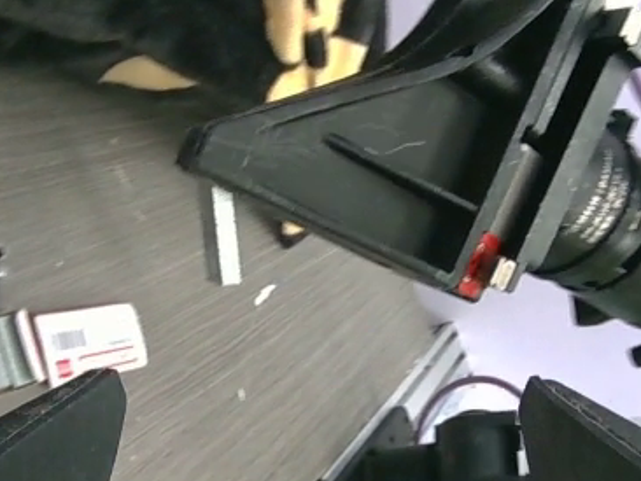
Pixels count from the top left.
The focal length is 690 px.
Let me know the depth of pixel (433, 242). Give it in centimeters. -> Its depth is about 20.4 centimeters.
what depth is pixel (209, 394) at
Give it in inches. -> Roughly 18.2 inches.
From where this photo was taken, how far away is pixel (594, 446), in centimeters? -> Depth: 10.5 centimeters.
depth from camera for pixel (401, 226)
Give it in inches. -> Its depth is about 8.0 inches.
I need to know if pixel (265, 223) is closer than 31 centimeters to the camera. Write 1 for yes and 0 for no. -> 0
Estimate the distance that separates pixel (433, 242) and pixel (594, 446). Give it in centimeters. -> My estimate is 10.5 centimeters.
